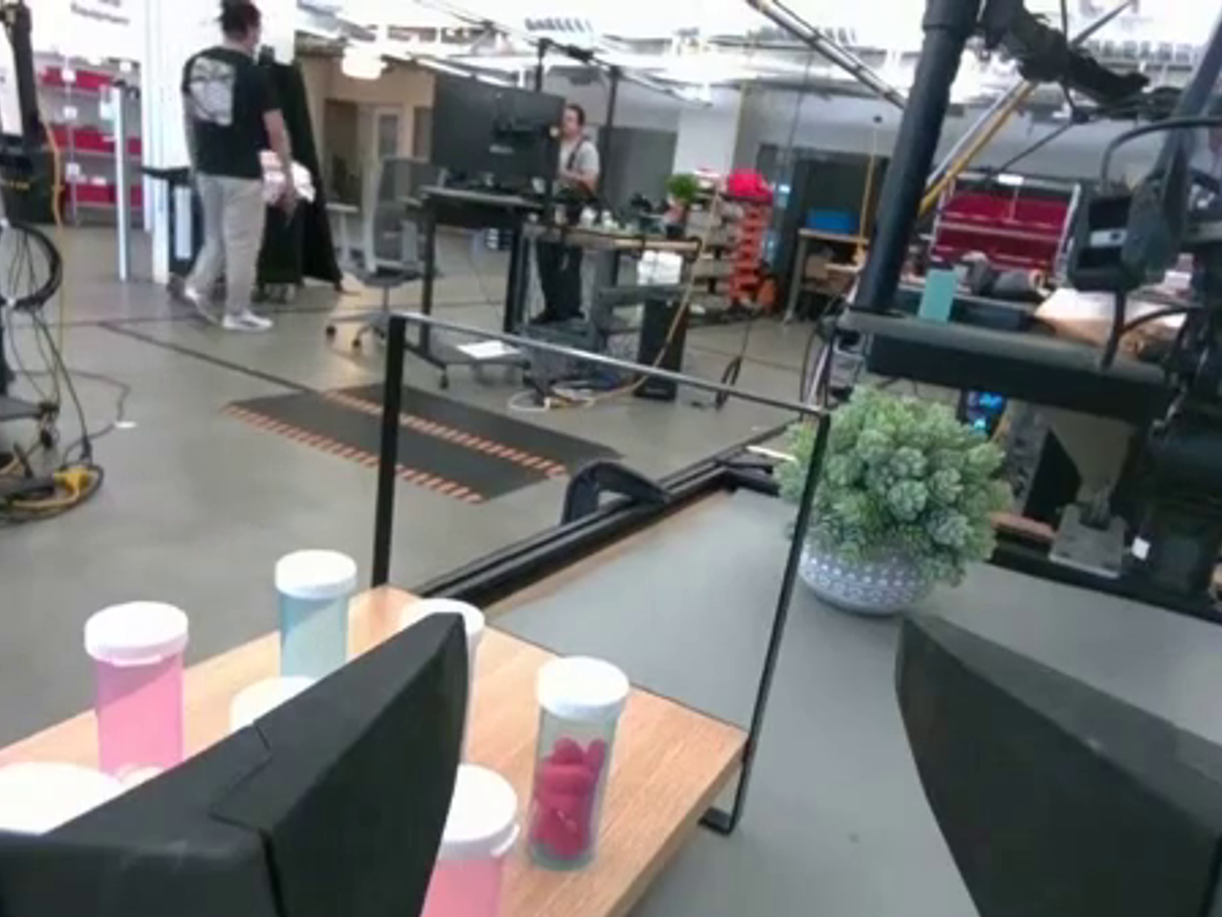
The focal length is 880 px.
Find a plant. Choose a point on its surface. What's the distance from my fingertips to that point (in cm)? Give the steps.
Where the fingertips would meet: at (688, 652), depth: about 11.0 cm
Plant: at (910, 491), depth: about 54.6 cm
Forward = object depth - fingertip depth = 54.6 - 11.0 = 43.6 cm
Right of the fingertips: about 17.8 cm
Down from the fingertips: about -2.3 cm
Straight-line distance = sqrt(forward^2 + right^2 + down^2) = sqrt(43.6^2 + 17.8^2 + (-2.3)^2) = 47.1 cm
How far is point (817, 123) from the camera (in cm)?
391.1
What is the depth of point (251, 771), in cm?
6.7
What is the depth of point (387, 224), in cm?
445.1
